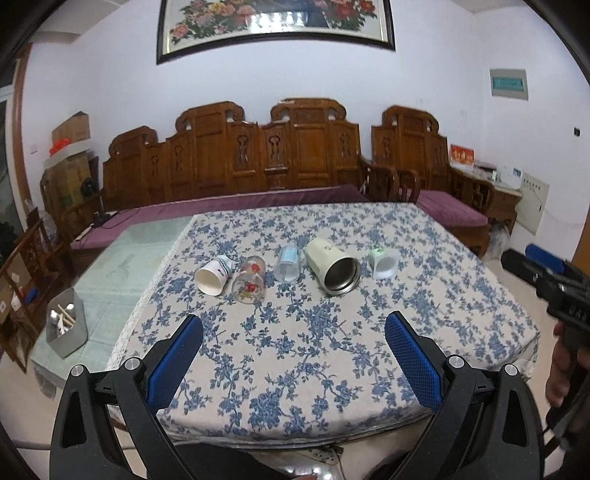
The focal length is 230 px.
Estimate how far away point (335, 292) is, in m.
0.477
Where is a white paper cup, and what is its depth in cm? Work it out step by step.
Pixel: (212, 277)
Endpoints: (201, 267), (227, 281)
Apparent size = √((227 − 201)² + (281 − 267)²) = 30 px
Real size ≈ 6.4 cm
Distance from the camera = focal length × real size ÷ apparent size = 230 × 6.4 ÷ 30 = 49.1 cm
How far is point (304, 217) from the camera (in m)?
0.835
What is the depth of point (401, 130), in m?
1.397
